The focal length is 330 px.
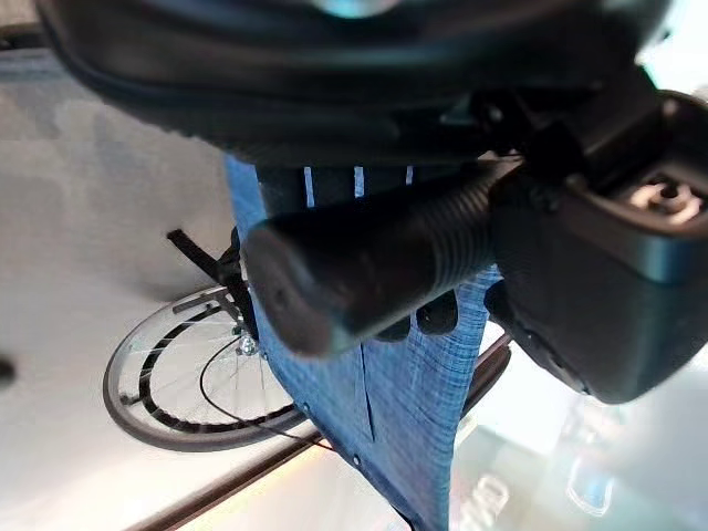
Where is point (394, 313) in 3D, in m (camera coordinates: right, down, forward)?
(0.005, 0.008, 0.072)

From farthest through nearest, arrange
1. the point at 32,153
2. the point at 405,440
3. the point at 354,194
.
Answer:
1. the point at 32,153
2. the point at 405,440
3. the point at 354,194

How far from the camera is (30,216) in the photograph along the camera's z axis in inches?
21.59

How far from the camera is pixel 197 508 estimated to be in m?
1.041

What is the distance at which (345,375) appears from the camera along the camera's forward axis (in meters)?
0.296

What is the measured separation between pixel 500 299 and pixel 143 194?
0.764 m

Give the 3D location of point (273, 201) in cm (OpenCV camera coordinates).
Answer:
(-3.1, -2.4, 10.8)

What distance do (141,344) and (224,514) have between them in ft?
2.395

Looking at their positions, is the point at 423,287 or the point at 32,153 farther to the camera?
the point at 32,153

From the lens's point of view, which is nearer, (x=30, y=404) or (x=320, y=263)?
(x=320, y=263)

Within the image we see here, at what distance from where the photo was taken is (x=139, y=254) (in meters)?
0.685

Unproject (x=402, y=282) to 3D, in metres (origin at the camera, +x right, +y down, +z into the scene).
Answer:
(0.006, 0.001, 0.068)

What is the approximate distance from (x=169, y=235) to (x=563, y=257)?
2.632 ft

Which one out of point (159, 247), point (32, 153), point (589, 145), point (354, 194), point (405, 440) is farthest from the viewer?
point (159, 247)

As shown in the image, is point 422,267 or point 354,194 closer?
point 422,267

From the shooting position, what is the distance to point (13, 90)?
0.483 metres

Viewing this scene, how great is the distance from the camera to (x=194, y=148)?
27.24 inches

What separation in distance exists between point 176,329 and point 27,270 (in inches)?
11.42

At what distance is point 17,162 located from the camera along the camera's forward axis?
514 mm

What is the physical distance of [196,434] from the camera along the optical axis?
58.0cm

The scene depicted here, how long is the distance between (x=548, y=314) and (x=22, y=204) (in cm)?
77.4

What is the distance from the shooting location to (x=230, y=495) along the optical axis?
1142 millimetres

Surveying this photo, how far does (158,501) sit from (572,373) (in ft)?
3.933
